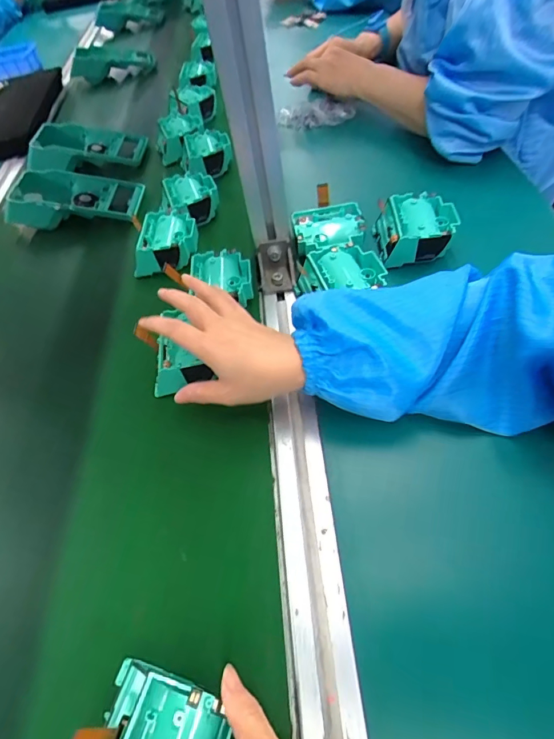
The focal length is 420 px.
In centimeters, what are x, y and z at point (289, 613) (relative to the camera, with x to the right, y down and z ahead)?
(0.9, 16.4, 28.1)

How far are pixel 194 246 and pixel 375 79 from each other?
375mm

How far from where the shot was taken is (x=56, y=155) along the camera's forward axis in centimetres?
68.0

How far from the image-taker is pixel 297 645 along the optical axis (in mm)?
268

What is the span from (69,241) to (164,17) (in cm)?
108.4

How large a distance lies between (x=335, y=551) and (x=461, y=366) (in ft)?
0.537

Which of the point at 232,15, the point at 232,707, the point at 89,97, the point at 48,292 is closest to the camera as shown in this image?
the point at 232,707

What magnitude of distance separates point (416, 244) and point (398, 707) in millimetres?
447

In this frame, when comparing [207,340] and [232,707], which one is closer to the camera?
[232,707]

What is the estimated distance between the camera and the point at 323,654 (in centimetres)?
26.0

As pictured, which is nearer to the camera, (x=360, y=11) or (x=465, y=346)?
(x=465, y=346)

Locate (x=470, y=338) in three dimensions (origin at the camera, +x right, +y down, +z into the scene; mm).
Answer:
(143, -23, 307)

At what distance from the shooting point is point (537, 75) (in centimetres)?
44.9

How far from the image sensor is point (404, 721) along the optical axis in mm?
384

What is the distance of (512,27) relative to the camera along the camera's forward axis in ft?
1.389

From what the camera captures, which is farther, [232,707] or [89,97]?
[89,97]

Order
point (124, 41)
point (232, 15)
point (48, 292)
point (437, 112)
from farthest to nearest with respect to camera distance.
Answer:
point (124, 41)
point (48, 292)
point (437, 112)
point (232, 15)

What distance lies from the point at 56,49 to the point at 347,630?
6.072 feet

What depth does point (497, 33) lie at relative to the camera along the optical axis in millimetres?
428

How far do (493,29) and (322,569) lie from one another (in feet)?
1.769

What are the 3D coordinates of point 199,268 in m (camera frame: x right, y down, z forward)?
(-0.083, -0.109, 0.447)

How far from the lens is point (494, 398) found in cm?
31.8

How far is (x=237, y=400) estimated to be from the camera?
33.8cm
